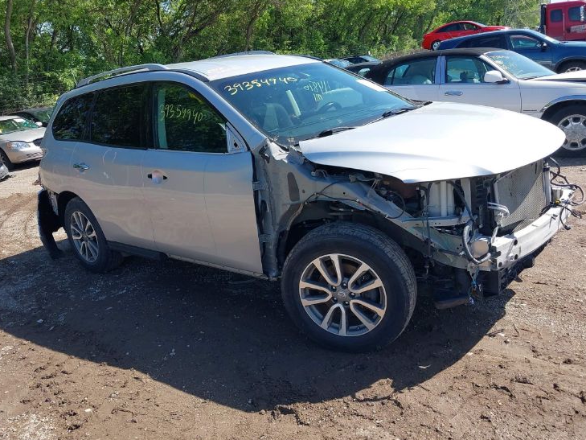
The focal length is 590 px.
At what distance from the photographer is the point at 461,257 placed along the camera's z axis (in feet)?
11.7

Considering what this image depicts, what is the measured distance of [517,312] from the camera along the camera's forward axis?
4.38m

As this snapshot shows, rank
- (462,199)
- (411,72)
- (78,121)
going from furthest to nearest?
(411,72) → (78,121) → (462,199)

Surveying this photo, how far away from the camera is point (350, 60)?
24.4 m

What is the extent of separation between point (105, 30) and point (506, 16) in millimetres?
38920

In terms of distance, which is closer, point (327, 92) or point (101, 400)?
point (101, 400)

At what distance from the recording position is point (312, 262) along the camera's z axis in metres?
3.89

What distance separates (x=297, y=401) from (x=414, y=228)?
4.11ft

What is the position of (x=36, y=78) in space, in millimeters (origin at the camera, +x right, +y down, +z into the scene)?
(-9819, -5417, 22431)

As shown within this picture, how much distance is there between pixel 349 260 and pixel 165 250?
74.2 inches

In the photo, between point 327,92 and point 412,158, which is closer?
point 412,158

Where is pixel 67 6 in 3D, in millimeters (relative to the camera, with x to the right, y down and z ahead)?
(-8465, -7983, 21953)

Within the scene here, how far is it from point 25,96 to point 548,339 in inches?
860

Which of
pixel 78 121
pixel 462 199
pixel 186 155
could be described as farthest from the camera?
pixel 78 121

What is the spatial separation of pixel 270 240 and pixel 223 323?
0.92m

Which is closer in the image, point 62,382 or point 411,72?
point 62,382

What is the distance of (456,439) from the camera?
10.2 feet

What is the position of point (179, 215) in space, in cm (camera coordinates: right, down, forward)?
(-90, -3, 468)

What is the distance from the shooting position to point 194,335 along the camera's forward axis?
4.57 m

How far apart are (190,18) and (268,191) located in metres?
23.4

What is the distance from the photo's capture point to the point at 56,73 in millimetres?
22680

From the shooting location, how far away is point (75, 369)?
4.29 meters

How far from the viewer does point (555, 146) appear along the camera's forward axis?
13.3ft
